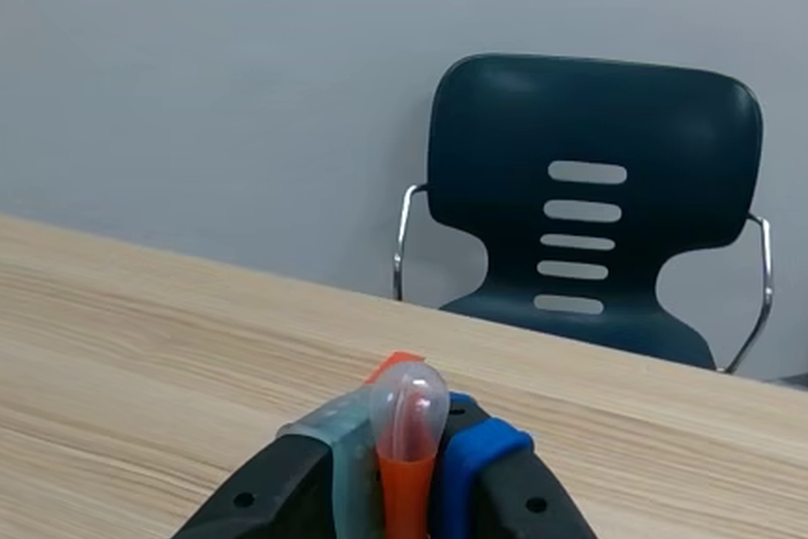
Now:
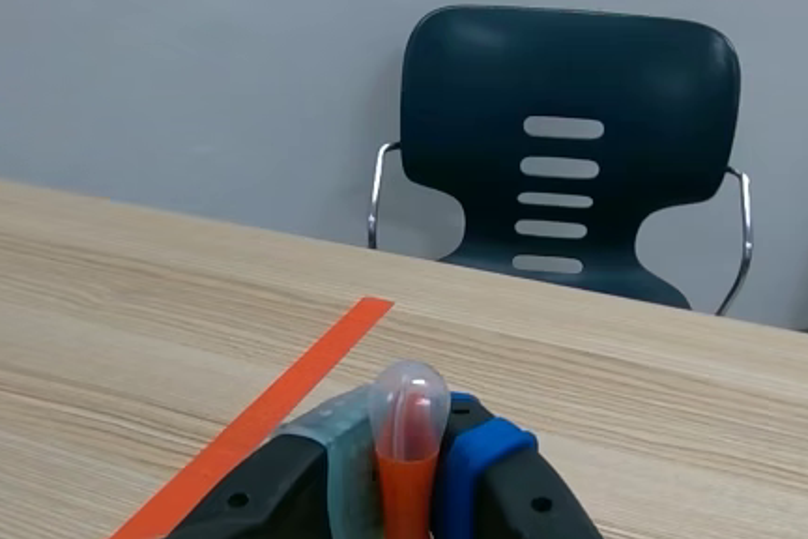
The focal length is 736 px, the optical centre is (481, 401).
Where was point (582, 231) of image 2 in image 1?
[604, 272]
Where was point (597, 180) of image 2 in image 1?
[619, 224]
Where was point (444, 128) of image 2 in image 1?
[470, 171]
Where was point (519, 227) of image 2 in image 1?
[541, 267]
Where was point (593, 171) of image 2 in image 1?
[616, 214]
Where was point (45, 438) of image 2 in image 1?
[91, 492]
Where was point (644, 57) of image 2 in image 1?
[668, 106]
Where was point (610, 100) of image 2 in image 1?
[634, 146]
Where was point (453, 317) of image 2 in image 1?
[482, 374]
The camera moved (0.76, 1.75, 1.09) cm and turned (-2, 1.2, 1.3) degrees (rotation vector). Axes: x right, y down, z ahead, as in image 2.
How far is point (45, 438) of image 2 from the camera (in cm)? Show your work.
Same point in image 1: (91, 492)
Lens distortion: small
Corrected for the turn = (91, 492) rotated by (2, -1.2, -1.3) degrees = (75, 476)
Shift in y = 476 - 438 = 38 px
Pixels from centre = 476 - 401 = 75 px
Depth = (focal length × move down - pixels from centre × move ahead) / shift = (736 × 1.75 - 75 × 1.09) / 38 = (1288 - 81.75) / 38 = 1206.25 / 38 = 31.7 cm
